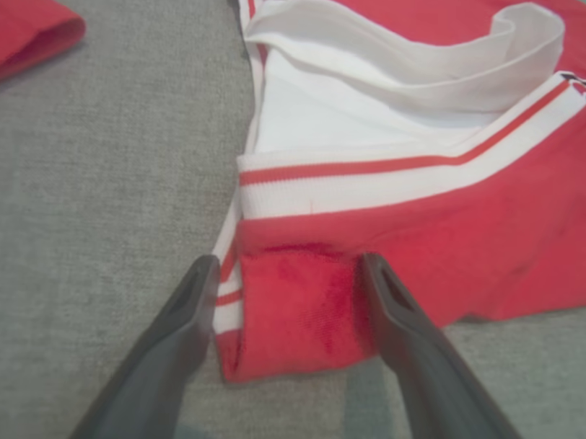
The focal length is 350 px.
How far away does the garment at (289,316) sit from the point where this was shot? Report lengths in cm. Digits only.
9.7
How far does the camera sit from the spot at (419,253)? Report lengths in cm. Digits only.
11.4
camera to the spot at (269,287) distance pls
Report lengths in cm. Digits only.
9.9
